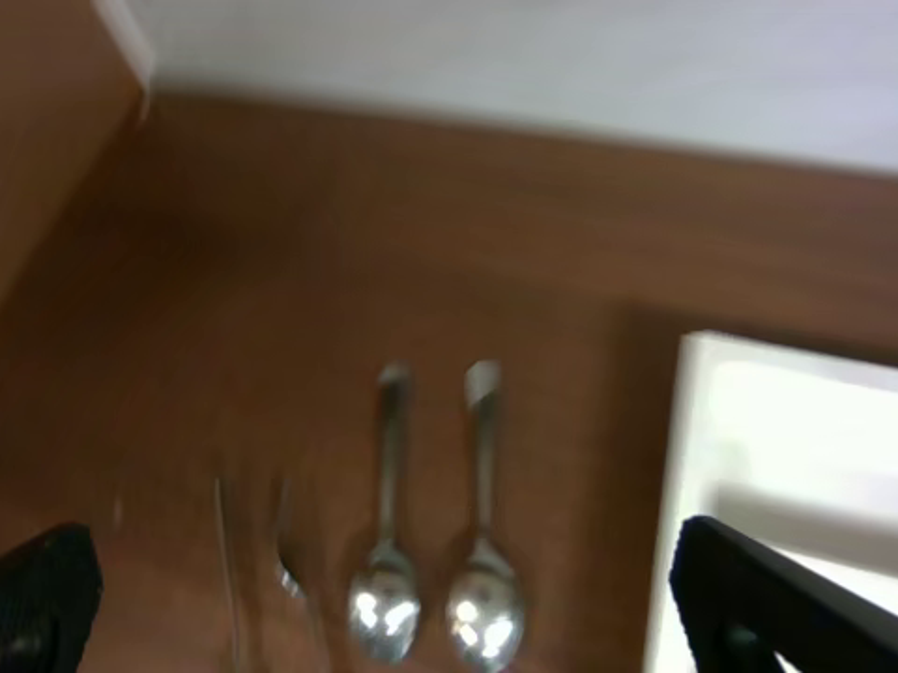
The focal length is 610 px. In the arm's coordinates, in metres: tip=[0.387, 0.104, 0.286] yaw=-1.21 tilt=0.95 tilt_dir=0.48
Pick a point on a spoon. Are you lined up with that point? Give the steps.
Spoon: pixel (487, 619)
Where the gripper would land if lowered straight down: (473, 628)
Offset right in the image: about 0.008 m
Offset up in the image: about 0.004 m
Image right, in the arm's axes = (cos(yaw), sin(yaw)) = (cos(-1.21), sin(-1.21)) = (0.353, -0.936)
Image up, in the arm's axes = (-sin(yaw), cos(yaw)) = (0.936, 0.353)
Move = offset right * image right + offset up * image up = 0.008 * (0.353, -0.936) + 0.004 * (0.936, 0.353) = (0.007, -0.006) m
Target = tip + move = (0.387, 0.104) + (0.007, -0.006) = (0.394, 0.098) m
Distance to move = sqrt(0.007^2 + (-0.006)^2) = 0.009 m
Lined up (within 0.02 m)? 0.009 < 0.02, so yes
